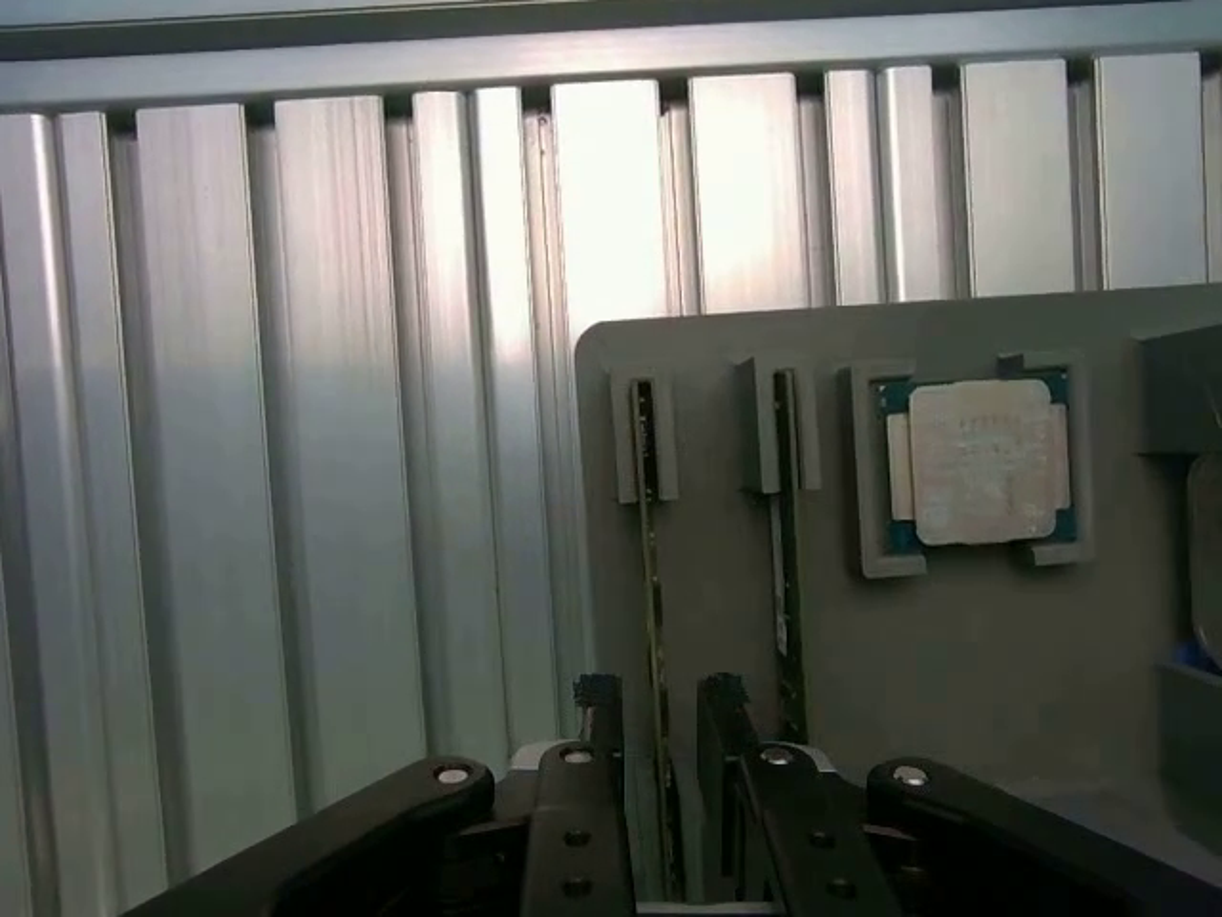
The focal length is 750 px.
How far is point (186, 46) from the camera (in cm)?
21.7
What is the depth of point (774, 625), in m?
0.212
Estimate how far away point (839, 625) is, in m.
0.212
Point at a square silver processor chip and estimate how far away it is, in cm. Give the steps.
Position in the image: (990, 463)
Opposite edges: (985, 380), (991, 540)
Span in pixels = √((991 − 985)² + (540 − 380)²) = 160 px
Actual span ≈ 4.3 cm
Depth = focal length × actual span ÷ span in pixels = 750 × 4.3 ÷ 160 = 20.2 cm
